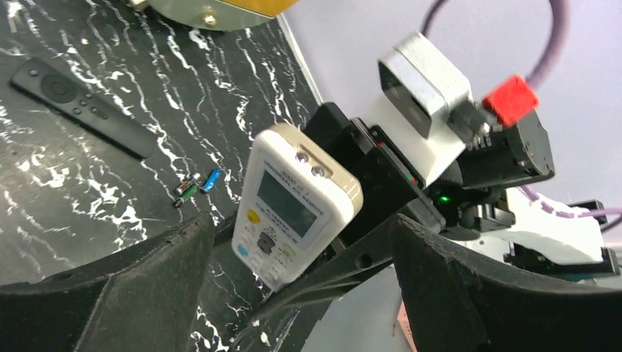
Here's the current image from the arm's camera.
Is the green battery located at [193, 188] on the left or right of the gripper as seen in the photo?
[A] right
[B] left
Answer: B
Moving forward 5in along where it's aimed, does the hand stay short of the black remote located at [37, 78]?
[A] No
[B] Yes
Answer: B
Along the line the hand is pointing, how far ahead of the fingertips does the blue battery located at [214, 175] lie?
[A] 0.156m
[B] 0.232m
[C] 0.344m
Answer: B
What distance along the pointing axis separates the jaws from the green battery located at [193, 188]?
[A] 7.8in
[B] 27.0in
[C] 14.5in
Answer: A
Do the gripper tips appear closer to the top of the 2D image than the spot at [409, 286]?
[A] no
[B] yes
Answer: B
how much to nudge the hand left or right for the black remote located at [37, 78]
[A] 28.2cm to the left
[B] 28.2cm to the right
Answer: A
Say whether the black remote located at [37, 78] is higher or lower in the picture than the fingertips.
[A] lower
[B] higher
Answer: B
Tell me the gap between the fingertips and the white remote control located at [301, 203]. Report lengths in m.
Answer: 0.011m
